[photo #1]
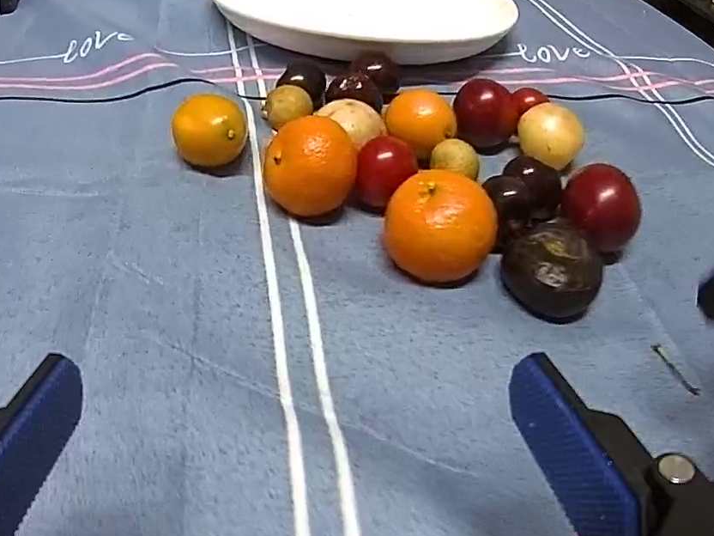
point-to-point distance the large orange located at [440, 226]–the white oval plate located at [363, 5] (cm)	31.1
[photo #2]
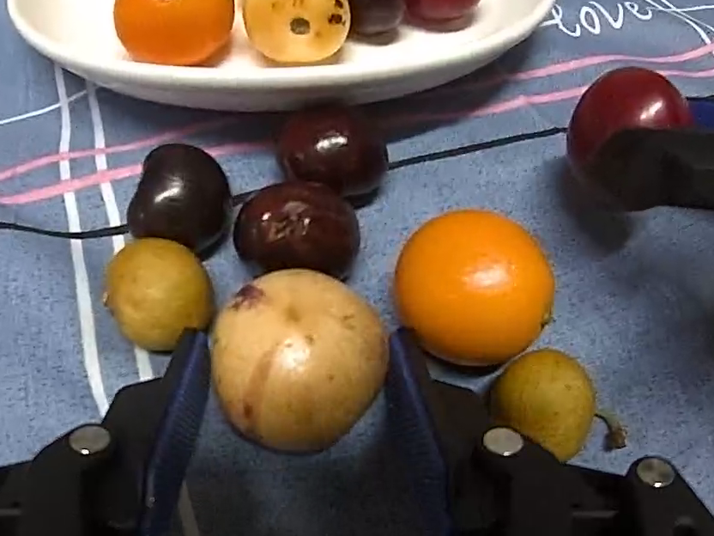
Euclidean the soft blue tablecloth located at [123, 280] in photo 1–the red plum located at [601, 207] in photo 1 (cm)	20.6
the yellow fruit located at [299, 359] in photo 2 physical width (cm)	3.8
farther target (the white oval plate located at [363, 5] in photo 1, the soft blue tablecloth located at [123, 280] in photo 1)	white oval plate
